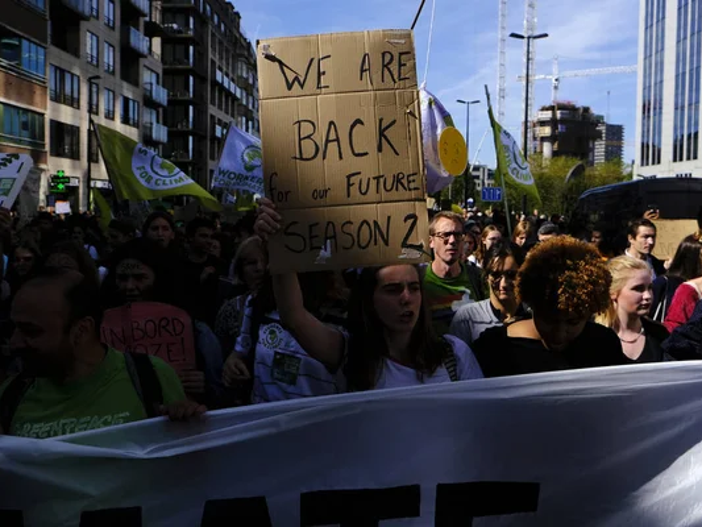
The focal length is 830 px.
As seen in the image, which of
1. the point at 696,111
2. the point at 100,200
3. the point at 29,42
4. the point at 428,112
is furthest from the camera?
the point at 696,111

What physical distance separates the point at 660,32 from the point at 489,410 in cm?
7103

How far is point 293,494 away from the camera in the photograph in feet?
8.46

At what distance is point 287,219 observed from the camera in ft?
9.04

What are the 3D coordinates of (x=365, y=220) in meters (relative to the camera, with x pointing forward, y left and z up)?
(2.81, -0.05, 0.14)

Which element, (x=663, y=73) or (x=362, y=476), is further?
(x=663, y=73)

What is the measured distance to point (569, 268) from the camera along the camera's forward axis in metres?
3.12

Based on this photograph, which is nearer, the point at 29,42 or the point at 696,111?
the point at 29,42

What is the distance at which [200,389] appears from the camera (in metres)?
3.37

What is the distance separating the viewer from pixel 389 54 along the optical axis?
2.83 m

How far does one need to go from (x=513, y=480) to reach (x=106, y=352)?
136 cm

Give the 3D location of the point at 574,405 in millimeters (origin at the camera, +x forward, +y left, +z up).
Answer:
(2676, -715, -452)

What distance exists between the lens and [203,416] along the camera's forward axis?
255 cm

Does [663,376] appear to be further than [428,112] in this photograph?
No

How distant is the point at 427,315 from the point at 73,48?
4305 cm

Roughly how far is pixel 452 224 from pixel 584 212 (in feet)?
56.7

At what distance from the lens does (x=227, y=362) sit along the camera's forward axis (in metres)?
3.34

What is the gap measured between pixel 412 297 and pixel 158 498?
109 cm

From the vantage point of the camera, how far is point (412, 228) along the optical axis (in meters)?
2.85

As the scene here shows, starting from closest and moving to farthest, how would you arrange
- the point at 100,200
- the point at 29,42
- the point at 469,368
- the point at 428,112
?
the point at 469,368
the point at 428,112
the point at 100,200
the point at 29,42

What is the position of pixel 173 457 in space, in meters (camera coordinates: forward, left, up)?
(2.53, 0.54, -0.59)

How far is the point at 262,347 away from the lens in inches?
128

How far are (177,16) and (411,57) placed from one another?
70999 mm
